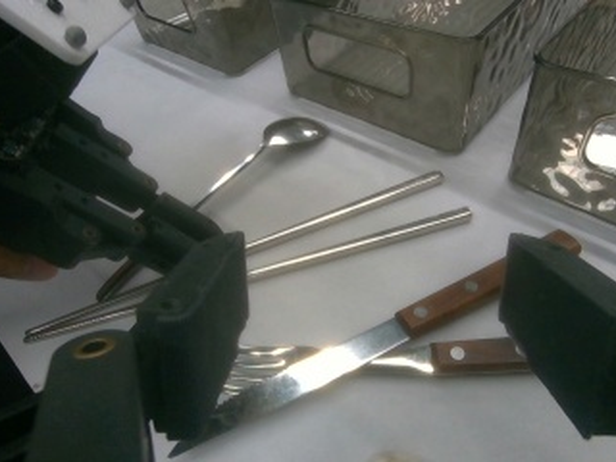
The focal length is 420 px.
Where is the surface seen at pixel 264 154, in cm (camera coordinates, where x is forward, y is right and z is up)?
(29.0, -2.9, 5.2)

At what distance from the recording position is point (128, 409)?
0.054 meters

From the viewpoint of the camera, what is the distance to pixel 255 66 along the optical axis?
0.370 metres

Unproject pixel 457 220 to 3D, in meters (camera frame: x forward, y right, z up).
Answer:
(0.224, 0.082, 0.006)

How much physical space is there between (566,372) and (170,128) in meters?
0.313

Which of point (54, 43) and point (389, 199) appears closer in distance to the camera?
point (54, 43)

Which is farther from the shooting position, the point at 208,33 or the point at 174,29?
the point at 174,29

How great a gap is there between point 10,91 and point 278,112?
0.658 ft

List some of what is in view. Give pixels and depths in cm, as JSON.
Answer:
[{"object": "knife", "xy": [430, 312], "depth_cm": 18.2}, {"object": "fork", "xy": [466, 353], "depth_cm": 16.9}]

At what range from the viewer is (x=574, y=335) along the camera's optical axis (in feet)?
0.244

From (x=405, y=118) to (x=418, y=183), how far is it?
1.91 inches

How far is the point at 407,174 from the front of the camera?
257 millimetres

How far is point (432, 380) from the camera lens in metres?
0.175

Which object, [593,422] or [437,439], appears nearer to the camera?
[593,422]

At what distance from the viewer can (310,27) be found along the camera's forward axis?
0.266 meters

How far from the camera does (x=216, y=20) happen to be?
327mm

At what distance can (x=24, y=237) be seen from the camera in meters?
0.158

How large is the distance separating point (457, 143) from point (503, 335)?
0.124 metres
